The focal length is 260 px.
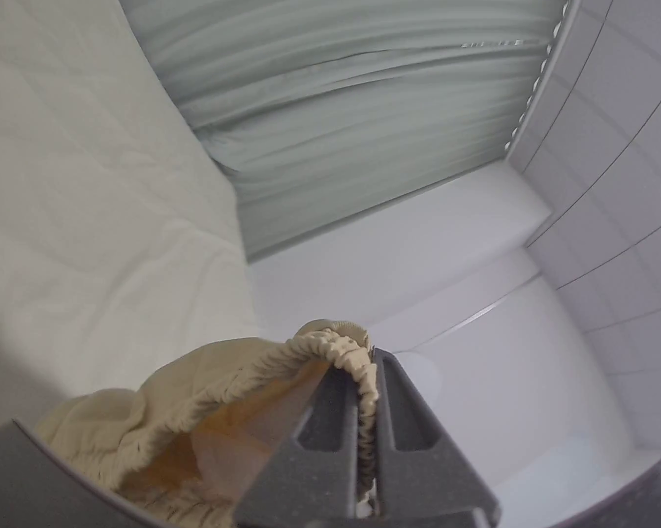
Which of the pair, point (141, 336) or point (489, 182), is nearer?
point (141, 336)

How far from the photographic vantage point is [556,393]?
76.34 inches

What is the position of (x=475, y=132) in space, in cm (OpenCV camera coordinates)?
(118.6, -106.4, 170.6)

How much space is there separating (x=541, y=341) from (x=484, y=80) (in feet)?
8.539

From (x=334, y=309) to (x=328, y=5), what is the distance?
1934mm

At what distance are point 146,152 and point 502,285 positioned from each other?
3.076 m

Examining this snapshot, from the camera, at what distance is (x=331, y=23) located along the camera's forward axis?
0.818 metres

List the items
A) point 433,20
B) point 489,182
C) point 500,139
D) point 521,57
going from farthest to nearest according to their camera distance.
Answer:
point 489,182
point 500,139
point 521,57
point 433,20

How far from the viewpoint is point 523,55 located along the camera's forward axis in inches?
43.29

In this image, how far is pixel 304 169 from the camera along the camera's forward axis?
1.545 metres

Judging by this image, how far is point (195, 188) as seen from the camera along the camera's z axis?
0.971 meters

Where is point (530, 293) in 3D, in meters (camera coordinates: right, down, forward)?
(2.192, 0.411, 2.343)

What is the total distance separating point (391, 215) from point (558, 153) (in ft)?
5.383

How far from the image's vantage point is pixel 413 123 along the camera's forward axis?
1464 millimetres

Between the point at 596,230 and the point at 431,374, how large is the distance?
78.83 inches

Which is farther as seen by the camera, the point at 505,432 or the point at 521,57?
the point at 505,432

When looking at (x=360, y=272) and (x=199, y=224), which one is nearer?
(x=199, y=224)

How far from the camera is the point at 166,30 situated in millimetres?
656

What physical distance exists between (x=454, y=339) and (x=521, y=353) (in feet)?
2.530

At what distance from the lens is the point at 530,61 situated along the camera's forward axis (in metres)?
1.153

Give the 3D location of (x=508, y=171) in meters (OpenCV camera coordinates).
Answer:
(1.860, -0.926, 2.164)

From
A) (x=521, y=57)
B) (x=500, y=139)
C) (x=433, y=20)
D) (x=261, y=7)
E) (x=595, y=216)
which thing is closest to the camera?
(x=261, y=7)

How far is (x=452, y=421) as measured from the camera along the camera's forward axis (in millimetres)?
2107
